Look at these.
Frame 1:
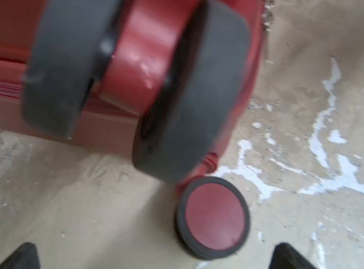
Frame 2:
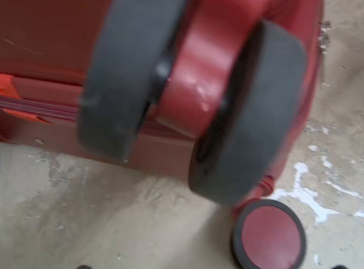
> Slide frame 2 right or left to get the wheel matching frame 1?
left
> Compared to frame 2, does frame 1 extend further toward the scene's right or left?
right
